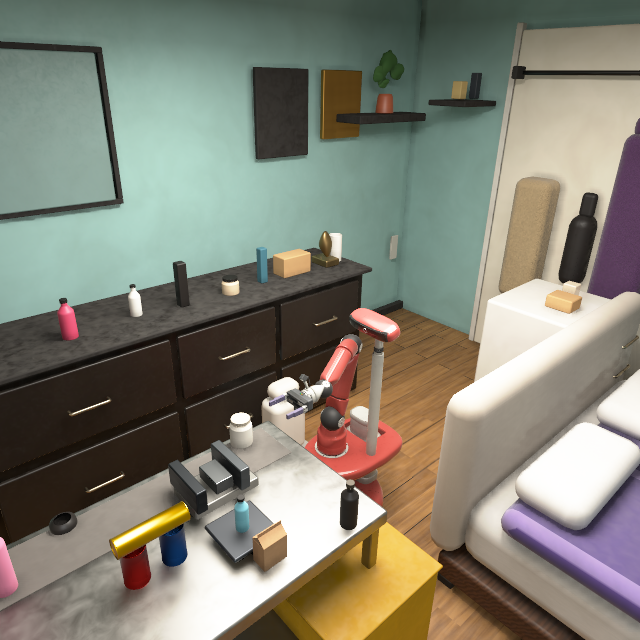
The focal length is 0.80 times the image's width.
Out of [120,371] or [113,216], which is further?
[113,216]

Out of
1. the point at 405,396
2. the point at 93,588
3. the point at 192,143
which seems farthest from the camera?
the point at 405,396

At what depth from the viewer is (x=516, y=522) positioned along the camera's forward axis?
201.4 centimetres

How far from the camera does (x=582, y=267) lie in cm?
364.3

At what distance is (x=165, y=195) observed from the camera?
3.302 meters

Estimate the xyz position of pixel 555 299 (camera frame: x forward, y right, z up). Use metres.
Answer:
(3.092, 1.407, 0.122)

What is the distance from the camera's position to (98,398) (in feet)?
8.101

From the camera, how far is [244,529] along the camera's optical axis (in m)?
1.634

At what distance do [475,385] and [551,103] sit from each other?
2493 mm

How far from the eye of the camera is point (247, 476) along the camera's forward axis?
1.803 m

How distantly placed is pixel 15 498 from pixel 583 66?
4.088m

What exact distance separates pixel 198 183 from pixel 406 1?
7.592 feet

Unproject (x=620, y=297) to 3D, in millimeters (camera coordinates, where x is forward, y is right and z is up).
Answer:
(3006, 1745, 131)

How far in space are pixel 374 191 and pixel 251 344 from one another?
7.270 ft

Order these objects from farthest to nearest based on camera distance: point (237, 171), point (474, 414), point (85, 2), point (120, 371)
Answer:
point (237, 171) > point (85, 2) > point (120, 371) > point (474, 414)

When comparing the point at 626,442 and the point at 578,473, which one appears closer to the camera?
the point at 578,473

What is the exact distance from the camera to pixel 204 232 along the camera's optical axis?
357.8cm

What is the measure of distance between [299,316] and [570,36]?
254.7 cm

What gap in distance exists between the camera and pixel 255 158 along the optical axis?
365.8 cm

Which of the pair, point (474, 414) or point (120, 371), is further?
point (120, 371)

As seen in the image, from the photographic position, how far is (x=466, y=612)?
2.274 m

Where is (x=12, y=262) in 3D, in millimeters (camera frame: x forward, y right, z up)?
(2839, -1687, 315)

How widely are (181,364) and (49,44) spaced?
173.2 centimetres
